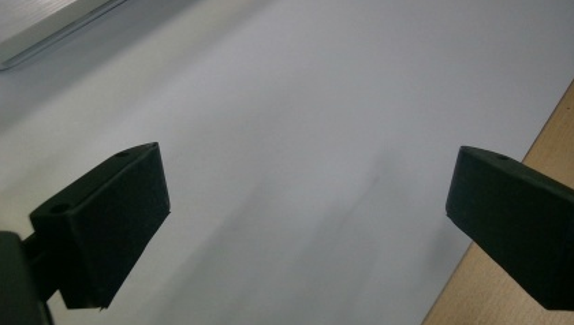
dist the spot at pixel (381, 60) to the spot at pixel (358, 40) (cm): 2.0
the spot at pixel (163, 156) camera depth (cm): 14.2
lens-to-spot at pixel (440, 232) distance (cm): 12.0
the spot at pixel (381, 60) camera range (cm): 16.6
proximity winner the spot at pixel (447, 131) vs the spot at pixel (358, 40): spot at pixel (447, 131)
point-to-point distance the spot at pixel (96, 109)–the spot at pixel (447, 131) (cm): 18.2
lens-to-spot at pixel (513, 89) distance (cm): 15.4
